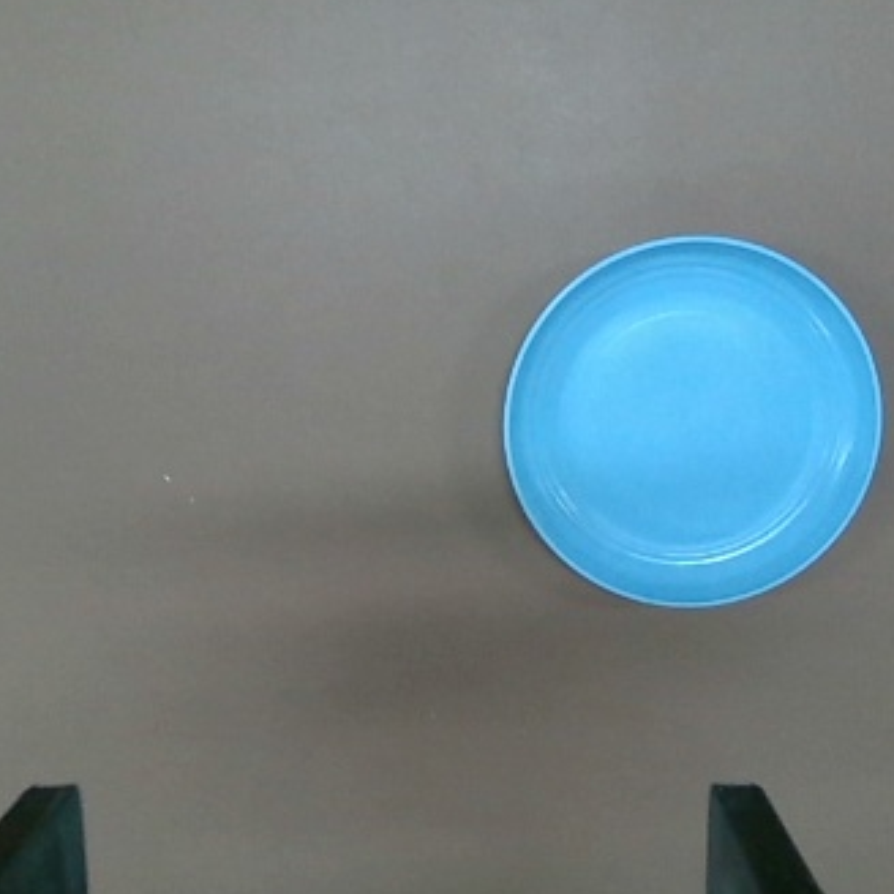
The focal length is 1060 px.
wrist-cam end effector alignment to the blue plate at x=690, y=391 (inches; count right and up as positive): [5.1, 1.4]
